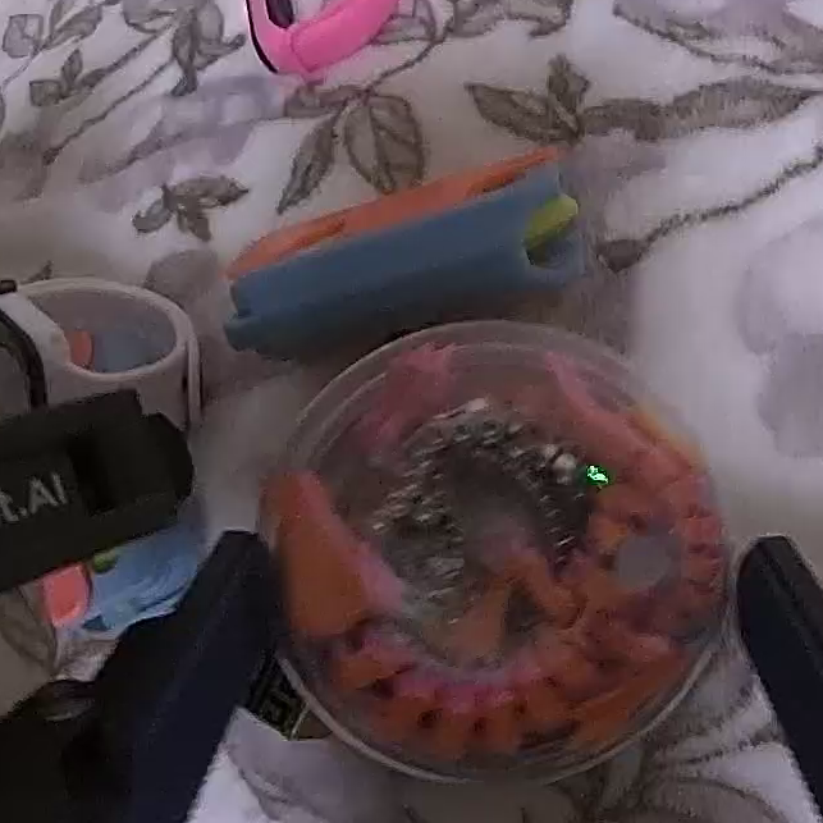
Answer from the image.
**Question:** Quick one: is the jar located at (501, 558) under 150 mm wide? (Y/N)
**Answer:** Y

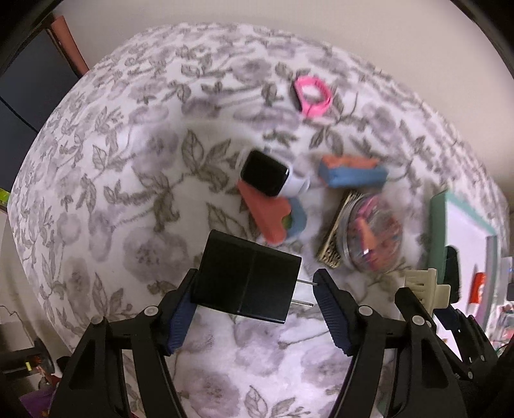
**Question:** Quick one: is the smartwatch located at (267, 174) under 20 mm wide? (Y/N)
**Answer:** N

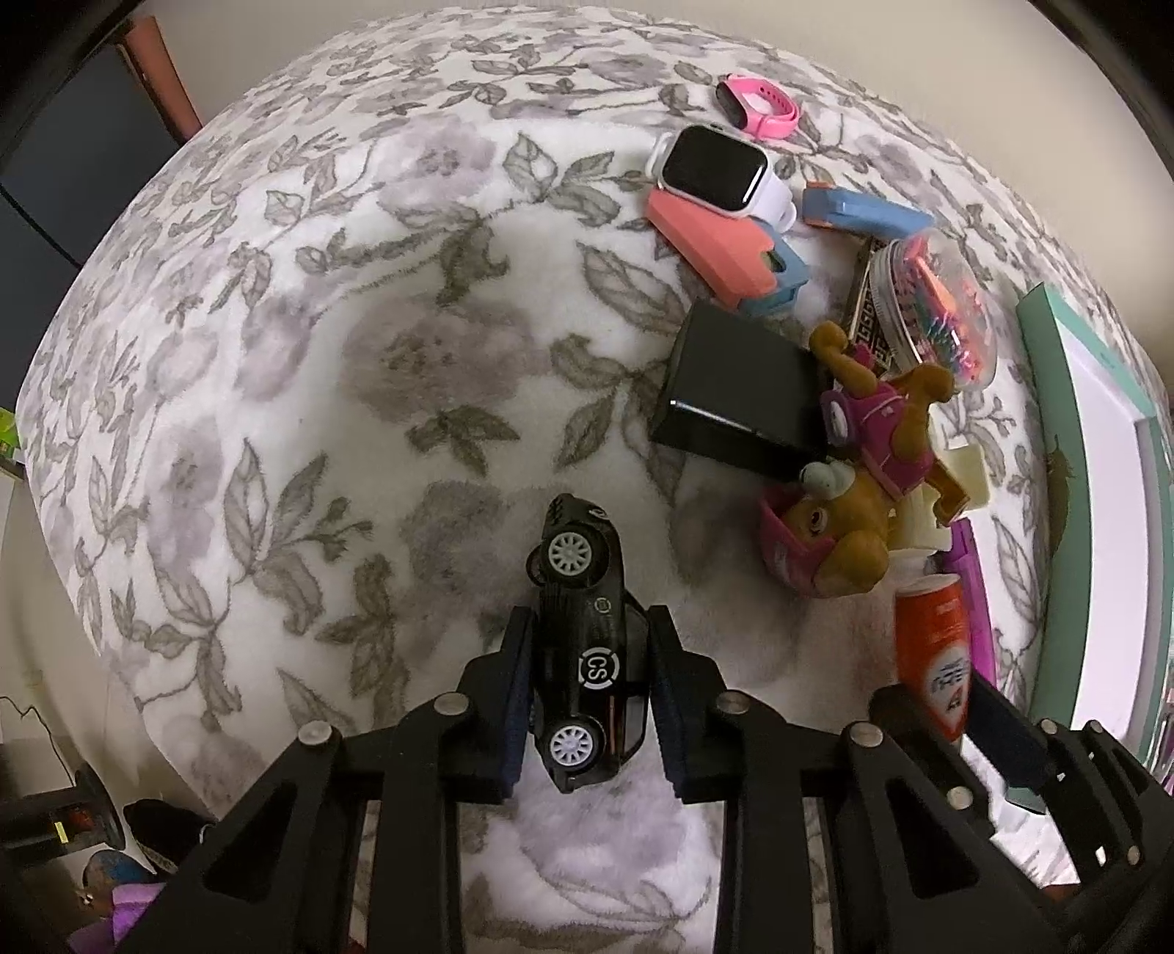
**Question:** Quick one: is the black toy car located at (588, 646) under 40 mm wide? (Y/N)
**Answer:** Y

